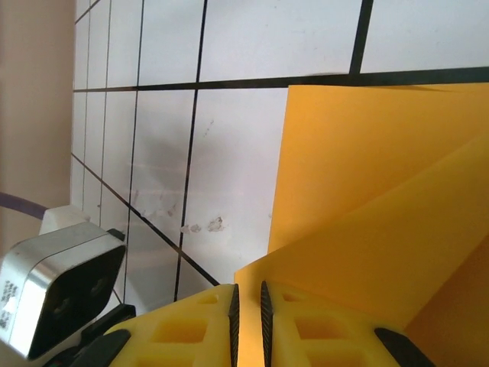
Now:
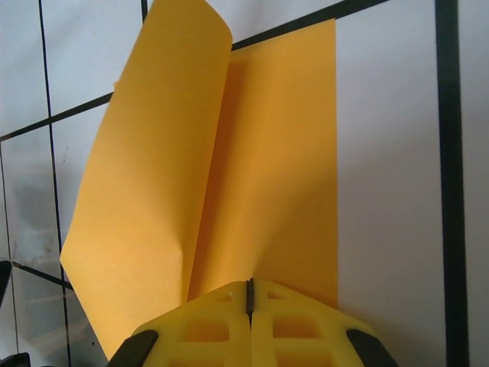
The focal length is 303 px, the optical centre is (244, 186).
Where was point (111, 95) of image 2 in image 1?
[286, 82]
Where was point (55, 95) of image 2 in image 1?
[209, 63]
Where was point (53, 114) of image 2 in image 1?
[201, 80]
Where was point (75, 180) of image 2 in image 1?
[215, 158]
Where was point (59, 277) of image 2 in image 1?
[178, 244]
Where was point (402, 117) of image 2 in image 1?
out of view
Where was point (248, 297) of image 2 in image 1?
on the gripper
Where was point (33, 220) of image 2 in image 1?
[159, 179]
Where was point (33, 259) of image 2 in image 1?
[152, 214]
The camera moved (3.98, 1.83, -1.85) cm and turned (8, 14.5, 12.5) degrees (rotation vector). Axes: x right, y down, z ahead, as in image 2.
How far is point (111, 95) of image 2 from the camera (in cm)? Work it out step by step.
Same point in image 1: (286, 82)
Lens distortion: small
Corrected for the turn = (286, 82) rotated by (-8, -14.5, -12.5) degrees = (191, 129)
Disparity in x = 191 - 111 = 80 px
Pixels from centre = 191 - 244 = -53 px
Depth = (focal length × move right - pixels from centre × move ahead) / disparity = (303 × 3.98 - (-53) × (-1.85)) / 80 = (1205.94 - 98.05) / 80 = 1107.89 / 80 = 13.8 cm
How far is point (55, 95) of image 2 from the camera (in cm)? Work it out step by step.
Same point in image 1: (209, 63)
Lens distortion: small
Corrected for the turn = (209, 63) rotated by (-8, -14.5, -12.5) degrees = (108, 122)
Disparity in x = 108 - 55 = 53 px
Pixels from centre = 108 - 244 = -136 px
Depth = (focal length × move right - pixels from centre × move ahead) / disparity = (303 × 3.98 - (-136) × (-1.85)) / 53 = (1205.94 - 251.6) / 53 = 954.34 / 53 = 18.0 cm
